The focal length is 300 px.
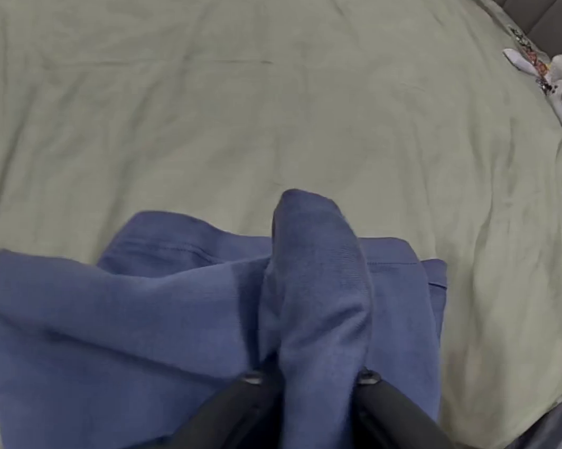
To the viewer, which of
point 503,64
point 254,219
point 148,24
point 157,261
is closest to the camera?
point 157,261

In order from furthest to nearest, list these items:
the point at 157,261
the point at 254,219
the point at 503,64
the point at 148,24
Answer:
1. the point at 503,64
2. the point at 148,24
3. the point at 254,219
4. the point at 157,261

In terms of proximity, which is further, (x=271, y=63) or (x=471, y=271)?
(x=271, y=63)

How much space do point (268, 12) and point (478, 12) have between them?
0.63m

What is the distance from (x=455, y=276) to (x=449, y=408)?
98 mm

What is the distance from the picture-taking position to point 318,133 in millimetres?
214

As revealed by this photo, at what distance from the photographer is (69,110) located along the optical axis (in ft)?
0.58

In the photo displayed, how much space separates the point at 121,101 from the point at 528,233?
0.39m

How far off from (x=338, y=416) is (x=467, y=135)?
30.1 cm

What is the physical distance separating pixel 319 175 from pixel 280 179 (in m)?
0.03

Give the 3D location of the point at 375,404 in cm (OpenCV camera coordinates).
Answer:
(2.6, 5.1, 7.2)

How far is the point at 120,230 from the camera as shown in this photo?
0.499ft

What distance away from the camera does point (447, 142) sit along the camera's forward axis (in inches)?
9.90

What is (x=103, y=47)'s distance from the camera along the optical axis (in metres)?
0.21

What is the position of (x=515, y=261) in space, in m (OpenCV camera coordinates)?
(0.215, 0.034, 0.217)

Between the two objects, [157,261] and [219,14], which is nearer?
[157,261]

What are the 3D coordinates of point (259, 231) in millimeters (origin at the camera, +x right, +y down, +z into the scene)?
(-12, 4, 173)

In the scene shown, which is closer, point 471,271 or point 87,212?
point 87,212

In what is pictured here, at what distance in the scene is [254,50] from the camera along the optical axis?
240 mm

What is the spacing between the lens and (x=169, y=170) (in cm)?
17.7

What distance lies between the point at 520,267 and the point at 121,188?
328mm

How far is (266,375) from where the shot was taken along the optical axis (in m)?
0.09

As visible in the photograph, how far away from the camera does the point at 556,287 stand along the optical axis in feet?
0.73
